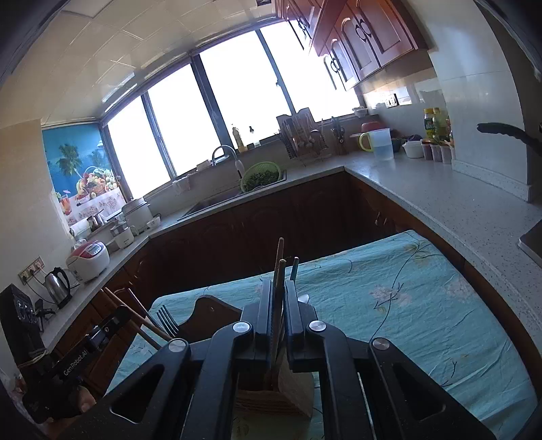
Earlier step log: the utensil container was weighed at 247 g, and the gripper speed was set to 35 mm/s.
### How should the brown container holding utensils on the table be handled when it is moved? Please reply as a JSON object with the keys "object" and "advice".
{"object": "brown utensil container", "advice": "Grip it firmly and keep it upright so that the utensils do not fall out."}

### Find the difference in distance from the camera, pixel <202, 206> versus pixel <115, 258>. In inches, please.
18.5 inches

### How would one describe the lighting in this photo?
The windows are overexposed by bright daylight, while the interior of the kitchen is comparatively dim.

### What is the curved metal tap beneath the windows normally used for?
Dispensing water into the sink

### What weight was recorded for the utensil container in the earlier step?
247 g

